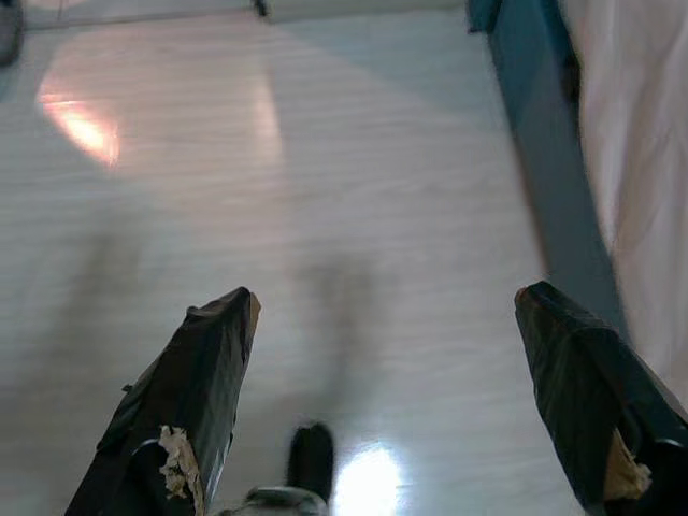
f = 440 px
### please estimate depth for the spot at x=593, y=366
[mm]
Along the camera's viewing axis, the spot at x=593, y=366 is 73 mm out.

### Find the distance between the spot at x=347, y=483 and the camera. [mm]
By my estimate, the spot at x=347, y=483 is 609 mm from the camera.

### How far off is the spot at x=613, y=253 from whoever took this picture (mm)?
The z-distance from the camera to the spot at x=613, y=253 is 478 mm.

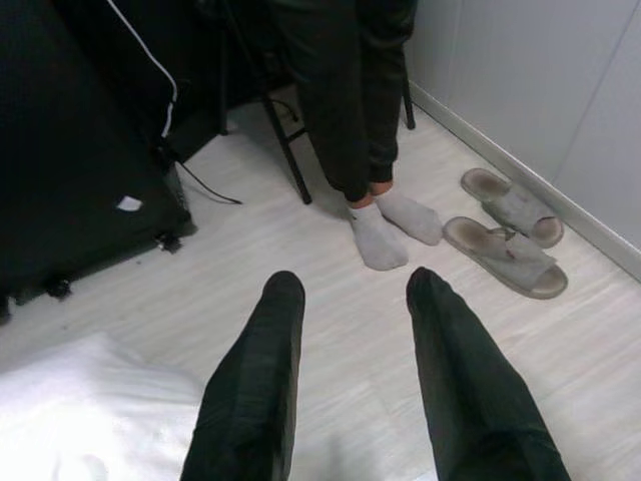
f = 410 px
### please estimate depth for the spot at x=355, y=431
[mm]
Along the camera's viewing axis, the spot at x=355, y=431 is 762 mm out.

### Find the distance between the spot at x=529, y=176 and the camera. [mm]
By my estimate, the spot at x=529, y=176 is 1002 mm from the camera.

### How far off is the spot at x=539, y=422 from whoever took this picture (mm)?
The z-distance from the camera to the spot at x=539, y=422 is 69 mm.

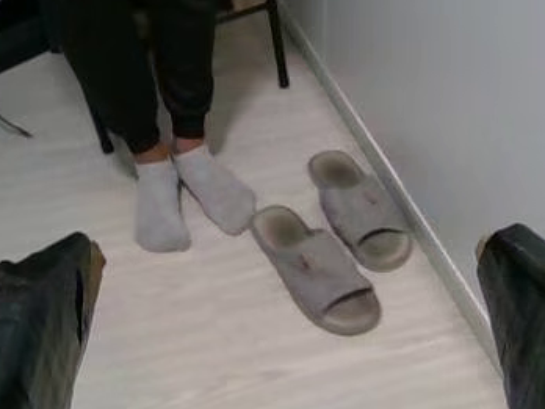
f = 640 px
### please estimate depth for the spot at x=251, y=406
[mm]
Along the camera's viewing axis, the spot at x=251, y=406 is 903 mm out.

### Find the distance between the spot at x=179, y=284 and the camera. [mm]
By my estimate, the spot at x=179, y=284 is 1052 mm from the camera.

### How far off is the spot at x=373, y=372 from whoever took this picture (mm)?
The z-distance from the camera to the spot at x=373, y=372 is 932 mm.

